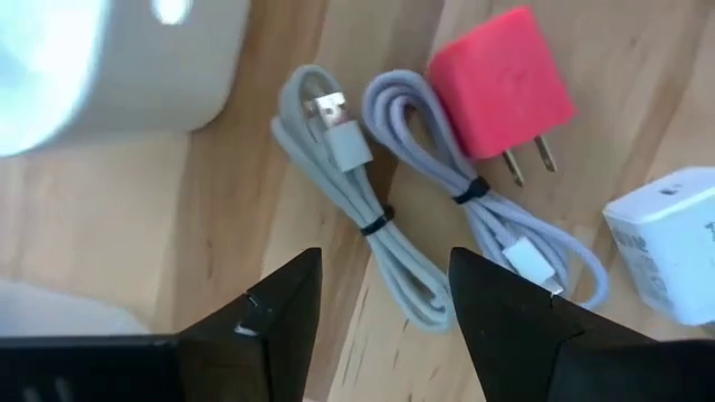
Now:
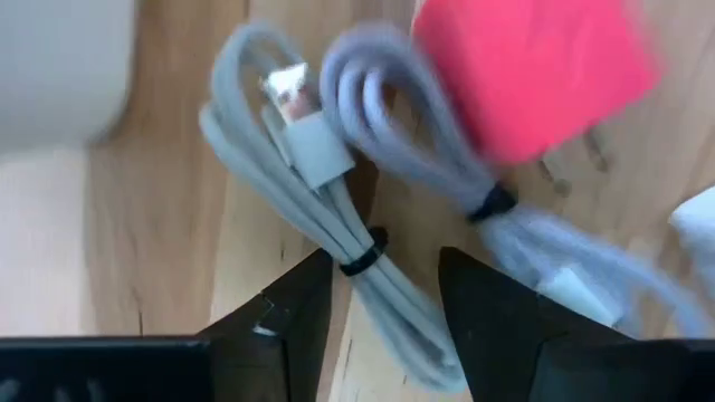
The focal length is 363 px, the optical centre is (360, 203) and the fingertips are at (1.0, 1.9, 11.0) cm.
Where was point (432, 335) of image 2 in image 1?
[427, 281]
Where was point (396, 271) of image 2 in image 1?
[400, 234]
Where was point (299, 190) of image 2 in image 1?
[334, 173]
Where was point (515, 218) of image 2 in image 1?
[487, 198]
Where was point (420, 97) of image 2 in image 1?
[429, 116]
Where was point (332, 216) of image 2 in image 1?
[355, 192]
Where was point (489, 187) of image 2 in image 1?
[472, 179]
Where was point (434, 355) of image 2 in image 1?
[428, 298]
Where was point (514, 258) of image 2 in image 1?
[489, 230]
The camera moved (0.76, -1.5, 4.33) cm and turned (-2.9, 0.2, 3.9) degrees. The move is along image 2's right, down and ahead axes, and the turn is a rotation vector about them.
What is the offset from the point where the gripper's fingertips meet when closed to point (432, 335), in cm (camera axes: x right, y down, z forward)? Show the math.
Match in image 1: (427, 281)
Lens distortion: small
Without the rotation = (427, 281) rotated by (2.9, -0.2, -3.9) degrees = (430, 257)
Disparity in y = 257 − 335 = -78 px
Pixels from centre = 257 − 203 = 54 px
Depth = (focal length × move down − pixels from centre × move ahead) / disparity = (363 × (-1.5) − 54 × 4.33) / (-78) = (-544.5 − 233.82) / (-78) = -778.32 / (-78) = 10.0 cm
Right of the camera = (x − centre x) × depth / focal length = (432 − 360) × 10.0 / 363 = 2.0 cm
Down from the camera = (y − centre y) × depth / focal length = (335 − 203) × 10.0 / 363 = 3.6 cm
Offset = (right, down, depth) − fingertips = (2.0, 3.6, 10.0) − (1.0, 1.9, 11.0) = (1.0, 1.7, -1.0) cm
Between the fingers? maybe
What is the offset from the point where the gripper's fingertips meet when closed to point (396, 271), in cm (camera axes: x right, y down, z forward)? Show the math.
Match in image 1: (400, 234)
Lens distortion: small
Without the rotation = (400, 234) rotated by (2.9, -0.2, -3.9) degrees = (400, 213)
Disparity in y = 213 − 271 = -58 px
Pixels from centre = 213 − 203 = 10 px
Depth = (focal length × move down − pixels from centre × move ahead) / disparity = (363 × (-1.5) − 10 × 4.33) / (-58) = (-544.5 − 43.3) / (-58) = -587.8 / (-58) = 10.1 cm
Right of the camera = (x − centre x) × depth / focal length = (396 − 360) × 10.1 / 363 = 1.0 cm
Down from the camera = (y − centre y) × depth / focal length = (271 − 203) × 10.1 / 363 = 1.9 cm
Offset = (right, down, depth) − fingertips = (1.0, 1.9, 10.1) − (1.0, 1.9, 11.0) = (0.0, 0.0, -0.9) cm
Between the fingers? yes
